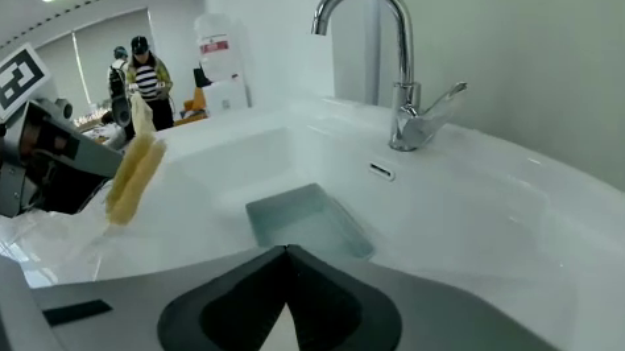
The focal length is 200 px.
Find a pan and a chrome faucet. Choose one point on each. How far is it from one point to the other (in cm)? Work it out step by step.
Pan: at (309, 219), depth ≈ 38.1 cm
Chrome faucet: at (404, 110), depth ≈ 27.8 cm
Gap across the image ≈ 24.1 cm
Depth gap = 38.1 − 27.8 = 10.3 cm
Straight-line distance = √(gap across the image² + depth gap²) = √(24.1² + 10.3²) = 26.2 cm
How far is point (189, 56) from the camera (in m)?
3.519
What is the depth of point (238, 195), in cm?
46.2
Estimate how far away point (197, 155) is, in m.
0.449
